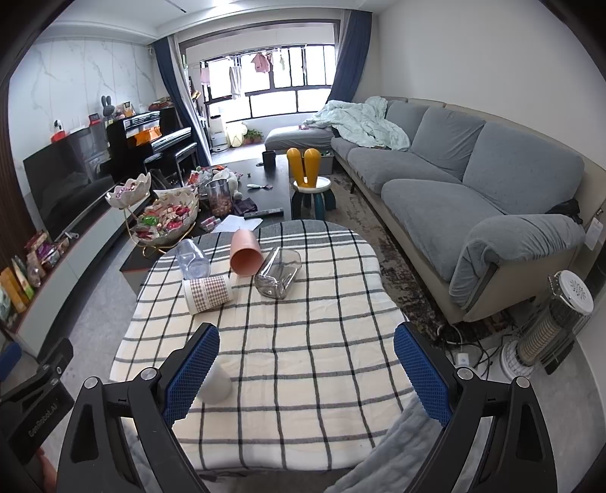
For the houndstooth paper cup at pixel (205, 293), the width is 5.8 cm.
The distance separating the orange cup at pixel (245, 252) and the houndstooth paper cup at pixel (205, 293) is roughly 13.5 cm.
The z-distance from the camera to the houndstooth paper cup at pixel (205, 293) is 39.7 cm.
